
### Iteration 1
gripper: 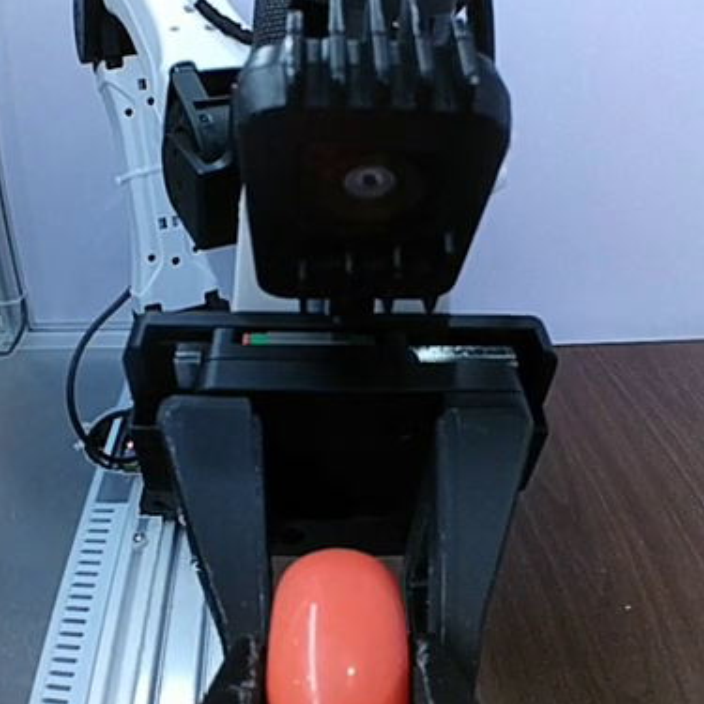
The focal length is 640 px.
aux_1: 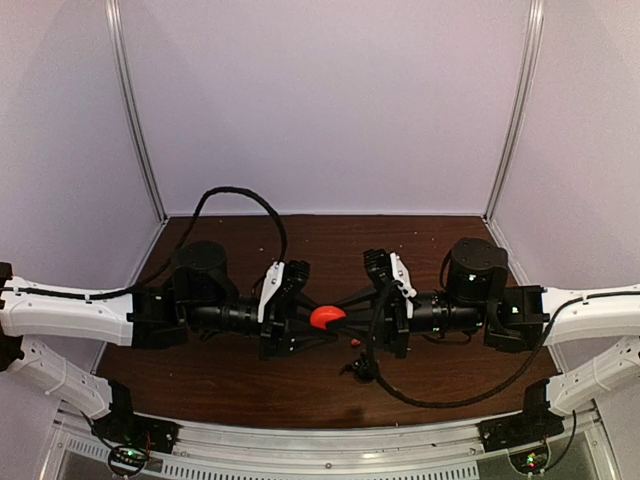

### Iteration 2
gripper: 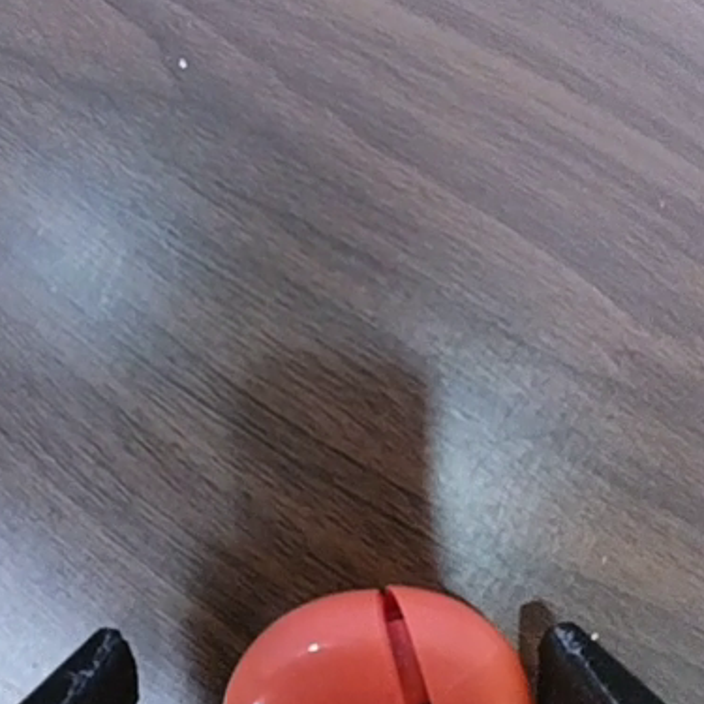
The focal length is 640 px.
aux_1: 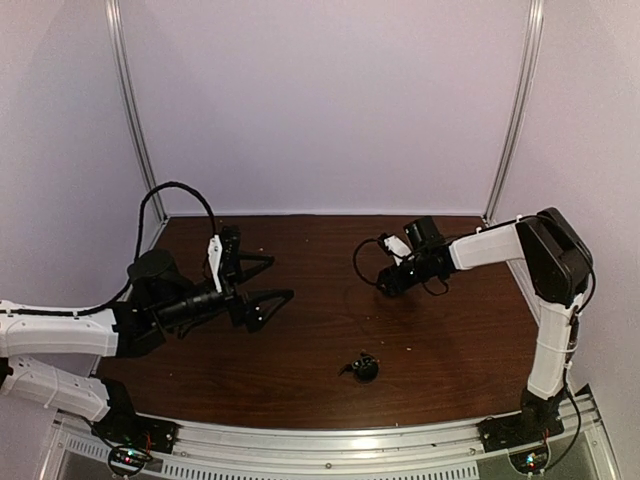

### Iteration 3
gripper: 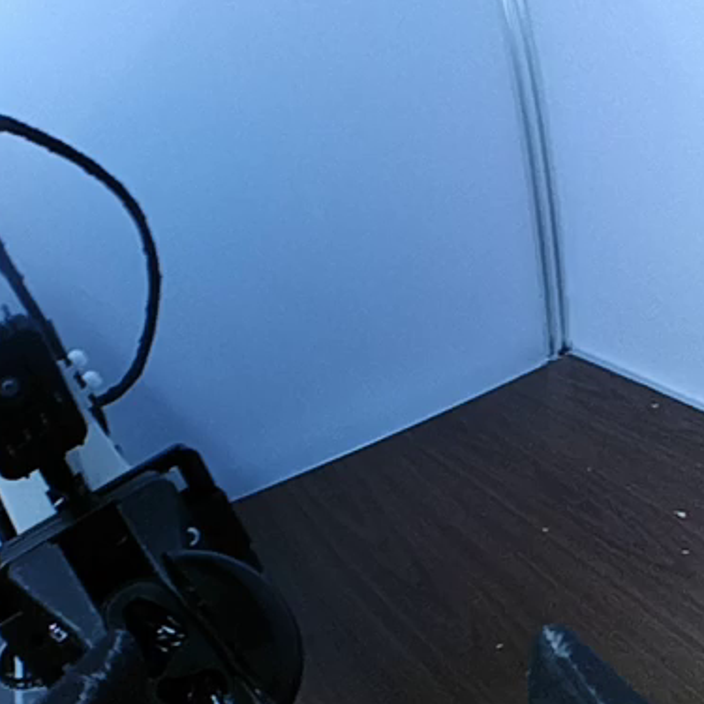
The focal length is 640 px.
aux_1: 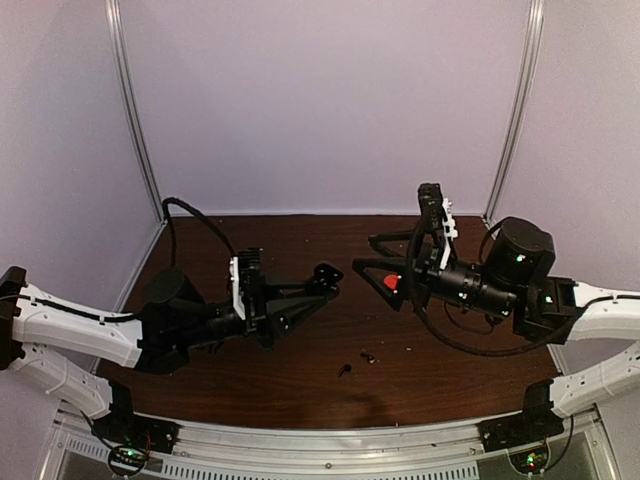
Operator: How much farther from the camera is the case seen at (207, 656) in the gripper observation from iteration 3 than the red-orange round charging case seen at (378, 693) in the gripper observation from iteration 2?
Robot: 0.052 m
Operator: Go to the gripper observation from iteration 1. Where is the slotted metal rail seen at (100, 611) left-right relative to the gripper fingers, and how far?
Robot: left by 0.162 m
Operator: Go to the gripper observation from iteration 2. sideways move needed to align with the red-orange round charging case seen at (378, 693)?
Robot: right by 0.006 m
